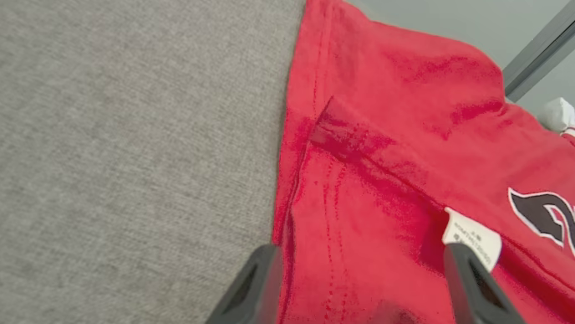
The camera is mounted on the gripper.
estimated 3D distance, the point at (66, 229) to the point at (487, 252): 13.7 centimetres.
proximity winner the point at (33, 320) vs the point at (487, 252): The point at (33, 320).
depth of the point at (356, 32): 23.8 centimetres.
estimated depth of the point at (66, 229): 12.4 centimetres.
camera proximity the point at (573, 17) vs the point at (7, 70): The point at (7, 70).
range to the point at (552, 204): 21.9 centimetres.
